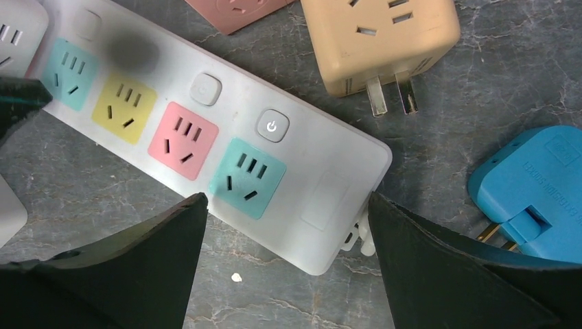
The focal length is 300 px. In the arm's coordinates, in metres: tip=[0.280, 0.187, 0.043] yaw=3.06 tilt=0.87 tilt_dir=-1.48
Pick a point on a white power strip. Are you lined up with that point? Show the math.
White power strip: pixel (323, 199)
Where the gripper would land, going straight down: (288, 198)
Gap right in the image: about 0.018 m
Gap up in the image: about -0.001 m
Image right, in the arm's axes = (cos(yaw), sin(yaw)) = (cos(3.06), sin(3.06)) = (-0.997, 0.082)
Image up, in the arm's axes = (-sin(yaw), cos(yaw)) = (-0.082, -0.997)
Move = gap right * image right + gap up * image up = 0.018 * (-0.997, 0.082) + (-0.001) * (-0.082, -0.997) = (-0.018, 0.002) m
Goal = tip + move = (0.280, 0.187) + (-0.018, 0.002) = (0.262, 0.189) m
Distance to move = sqrt((-0.018)^2 + 0.002^2) = 0.018 m
Lined up (within 0.02 m)? 0.018 < 0.02, so yes
